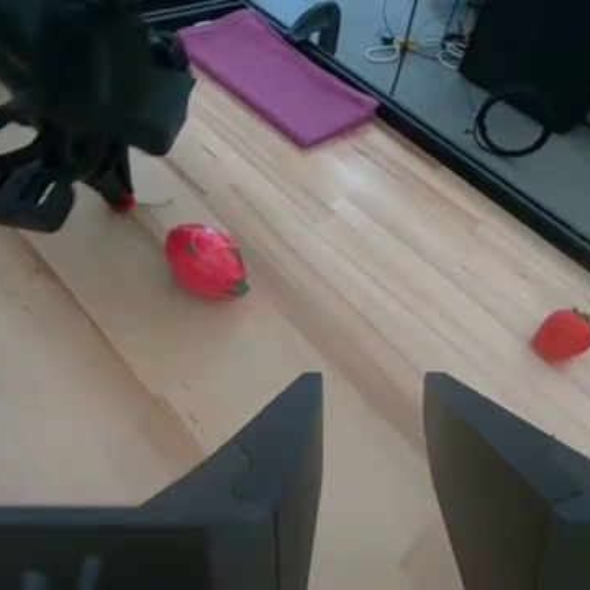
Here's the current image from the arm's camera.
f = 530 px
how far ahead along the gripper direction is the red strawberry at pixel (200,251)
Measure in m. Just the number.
0.270
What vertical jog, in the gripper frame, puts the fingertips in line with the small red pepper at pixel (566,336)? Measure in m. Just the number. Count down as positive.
0.121
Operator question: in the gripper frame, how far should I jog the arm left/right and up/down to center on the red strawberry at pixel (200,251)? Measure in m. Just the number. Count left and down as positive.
(0.104, 0.047)
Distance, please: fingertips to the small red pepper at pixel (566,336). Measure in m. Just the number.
0.358
